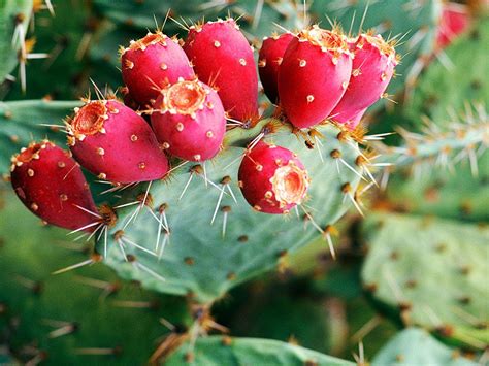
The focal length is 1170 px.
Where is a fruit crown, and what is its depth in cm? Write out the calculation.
Pixel: (326, 38)
Edges: (300, 32), (348, 46)
Size in the image = √((348 − 300)² + (46 − 32)²) = 50 px
Actual size ≈ 2.4 cm
Depth = focal length × actual size ÷ size in the image = 1170 × 2.4 ÷ 50 = 56.2 cm
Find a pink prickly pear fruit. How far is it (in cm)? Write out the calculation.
Pixel: (225, 65)
Edges: (204, 24), (254, 120)
Size in the image = √((254 − 204)² + (120 − 24)²) = 108 px
Actual size ≈ 5.5 cm
Depth = focal length × actual size ÷ size in the image = 1170 × 5.5 ÷ 108 = 59.6 cm
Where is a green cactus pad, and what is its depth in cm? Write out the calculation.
Pixel: (243, 226)
Edges: (113, 267), (357, 168)
Size in the image = √((357 − 113)² + (267 − 168)²) = 263 px
Actual size ≈ 14.9 cm
Depth = focal length × actual size ÷ size in the image = 1170 × 14.9 ÷ 263 = 66.3 cm
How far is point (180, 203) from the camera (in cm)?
61.1
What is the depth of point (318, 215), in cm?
66.2
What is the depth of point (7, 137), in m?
0.700
